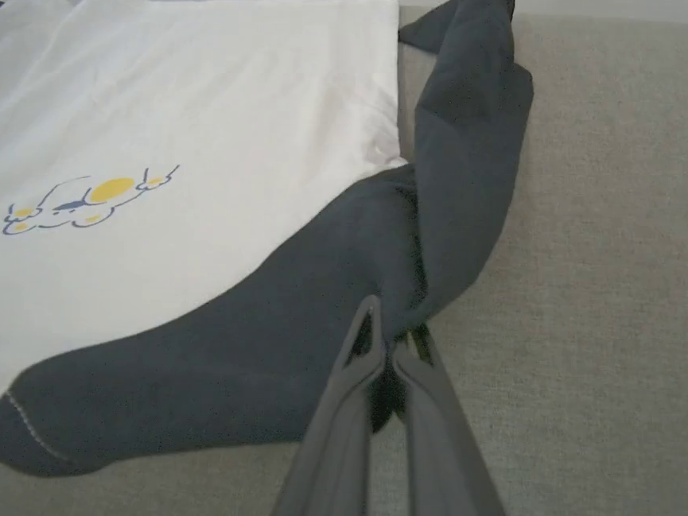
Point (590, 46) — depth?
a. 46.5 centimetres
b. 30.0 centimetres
b.
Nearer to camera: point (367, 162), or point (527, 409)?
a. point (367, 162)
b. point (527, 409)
b.
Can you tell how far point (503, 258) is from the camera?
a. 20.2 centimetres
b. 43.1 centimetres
a.
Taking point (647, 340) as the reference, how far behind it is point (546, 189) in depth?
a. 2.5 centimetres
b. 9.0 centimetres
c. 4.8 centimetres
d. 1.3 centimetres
c.
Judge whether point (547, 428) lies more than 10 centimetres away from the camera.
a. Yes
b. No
a.
